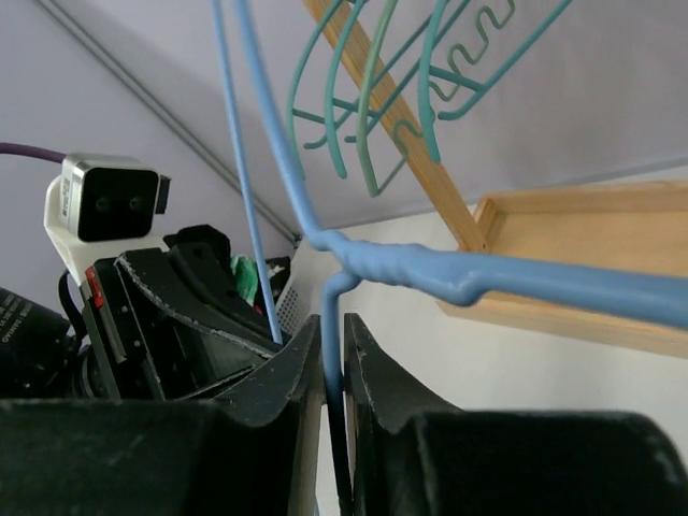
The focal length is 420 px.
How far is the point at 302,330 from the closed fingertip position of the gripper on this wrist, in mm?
29

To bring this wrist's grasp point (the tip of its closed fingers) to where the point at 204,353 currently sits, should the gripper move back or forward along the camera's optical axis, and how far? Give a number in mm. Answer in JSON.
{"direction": "forward", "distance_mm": 49}

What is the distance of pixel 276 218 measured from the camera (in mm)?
1188

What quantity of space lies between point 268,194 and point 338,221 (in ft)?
0.655

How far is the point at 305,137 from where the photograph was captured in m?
0.899

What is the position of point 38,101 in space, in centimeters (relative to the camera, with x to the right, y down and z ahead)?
(-58.0, -30.4, 79.0)

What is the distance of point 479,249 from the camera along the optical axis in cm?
72.2

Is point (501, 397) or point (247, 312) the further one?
point (501, 397)

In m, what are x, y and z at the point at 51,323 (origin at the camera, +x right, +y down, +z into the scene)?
(-0.171, 0.036, 0.243)

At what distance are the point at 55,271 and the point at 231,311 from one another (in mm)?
768

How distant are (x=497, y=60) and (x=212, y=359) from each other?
24.79 inches

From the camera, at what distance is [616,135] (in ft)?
2.163

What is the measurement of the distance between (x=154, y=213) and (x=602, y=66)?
0.635 meters

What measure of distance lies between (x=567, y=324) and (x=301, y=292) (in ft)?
1.996

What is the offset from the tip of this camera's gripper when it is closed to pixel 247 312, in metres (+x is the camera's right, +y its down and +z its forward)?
(-0.044, 0.005, 0.059)

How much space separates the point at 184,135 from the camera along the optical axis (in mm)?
992

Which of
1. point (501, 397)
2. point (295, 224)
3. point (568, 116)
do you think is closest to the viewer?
point (501, 397)

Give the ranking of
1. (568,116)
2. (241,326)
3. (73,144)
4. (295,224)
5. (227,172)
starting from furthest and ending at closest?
(295,224) > (227,172) > (73,144) > (568,116) > (241,326)

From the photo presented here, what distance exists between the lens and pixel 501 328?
2.107ft

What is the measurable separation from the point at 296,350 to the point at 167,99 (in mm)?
1008

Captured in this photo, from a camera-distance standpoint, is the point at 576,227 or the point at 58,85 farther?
the point at 58,85

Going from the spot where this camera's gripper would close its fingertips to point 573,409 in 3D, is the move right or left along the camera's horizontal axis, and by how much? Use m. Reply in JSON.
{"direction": "right", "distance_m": 0.288}

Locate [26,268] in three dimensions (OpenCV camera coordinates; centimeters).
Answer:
(-58.0, 1.2, 76.0)

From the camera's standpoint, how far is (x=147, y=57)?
861 mm

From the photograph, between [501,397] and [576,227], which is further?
[576,227]

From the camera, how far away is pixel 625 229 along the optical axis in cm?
61.4

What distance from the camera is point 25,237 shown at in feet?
2.498
